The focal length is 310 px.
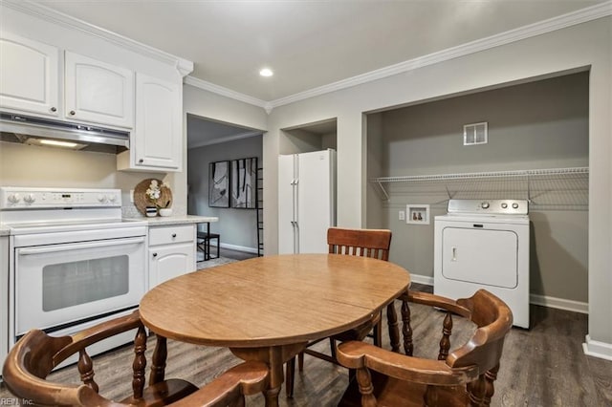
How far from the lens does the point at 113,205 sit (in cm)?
270

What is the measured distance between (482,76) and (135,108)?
303 cm

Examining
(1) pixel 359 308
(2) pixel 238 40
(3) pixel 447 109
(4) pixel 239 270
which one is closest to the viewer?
(1) pixel 359 308

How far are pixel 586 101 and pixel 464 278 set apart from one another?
6.71 ft

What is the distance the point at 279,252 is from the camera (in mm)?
4180

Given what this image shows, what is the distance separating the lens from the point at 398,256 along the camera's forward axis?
4129 millimetres

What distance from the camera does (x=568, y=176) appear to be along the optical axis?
9.86 ft

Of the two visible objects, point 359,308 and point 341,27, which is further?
point 341,27

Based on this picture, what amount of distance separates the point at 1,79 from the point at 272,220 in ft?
9.69

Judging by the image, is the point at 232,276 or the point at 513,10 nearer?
the point at 232,276

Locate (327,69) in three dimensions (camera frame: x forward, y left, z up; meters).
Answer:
(3.21, -0.22, 1.40)

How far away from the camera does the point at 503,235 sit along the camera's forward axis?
271 cm

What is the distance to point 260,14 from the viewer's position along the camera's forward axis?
2.24 m

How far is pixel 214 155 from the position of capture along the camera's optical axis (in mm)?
7004

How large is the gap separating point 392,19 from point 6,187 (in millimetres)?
3039

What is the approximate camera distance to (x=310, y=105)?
12.8 feet

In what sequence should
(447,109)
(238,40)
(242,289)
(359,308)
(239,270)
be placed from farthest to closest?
(447,109) > (238,40) > (239,270) > (242,289) > (359,308)

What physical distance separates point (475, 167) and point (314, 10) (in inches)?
98.1

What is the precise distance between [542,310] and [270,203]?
330 centimetres

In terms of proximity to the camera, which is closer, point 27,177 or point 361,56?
point 27,177

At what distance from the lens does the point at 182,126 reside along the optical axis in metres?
3.12

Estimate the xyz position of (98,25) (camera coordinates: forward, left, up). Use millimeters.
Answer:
(2371, 1601, 1373)

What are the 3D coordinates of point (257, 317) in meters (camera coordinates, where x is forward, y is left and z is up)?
(0.97, 0.15, -0.36)
